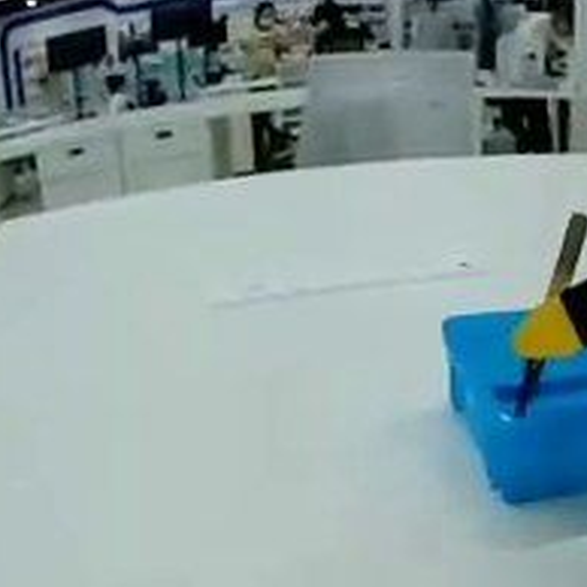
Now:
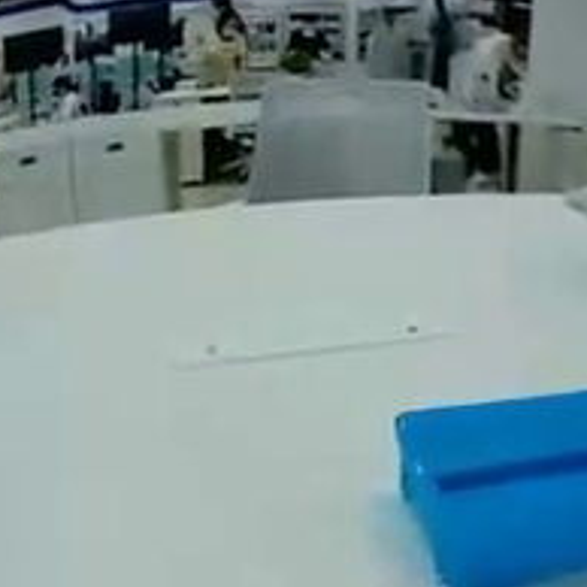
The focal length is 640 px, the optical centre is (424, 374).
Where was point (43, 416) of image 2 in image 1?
[81, 353]
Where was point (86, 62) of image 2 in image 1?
[130, 61]
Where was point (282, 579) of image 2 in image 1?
[320, 489]
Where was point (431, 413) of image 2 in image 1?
[479, 318]
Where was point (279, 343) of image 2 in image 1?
[325, 280]
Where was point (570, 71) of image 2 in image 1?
out of view
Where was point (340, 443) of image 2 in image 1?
[386, 364]
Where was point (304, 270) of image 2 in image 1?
[351, 220]
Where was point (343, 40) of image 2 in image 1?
[388, 30]
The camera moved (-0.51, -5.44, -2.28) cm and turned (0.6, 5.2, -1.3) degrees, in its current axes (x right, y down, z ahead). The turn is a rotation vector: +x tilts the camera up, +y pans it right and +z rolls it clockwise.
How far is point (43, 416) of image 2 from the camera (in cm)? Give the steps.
Match in image 1: (81, 353)
Lens distortion: too large to triangulate
Depth by eye ≈ 47.5 cm
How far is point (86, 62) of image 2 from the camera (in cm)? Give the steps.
Match in image 1: (130, 61)
Lens distortion: too large to triangulate
Depth by eye ≈ 418.2 cm
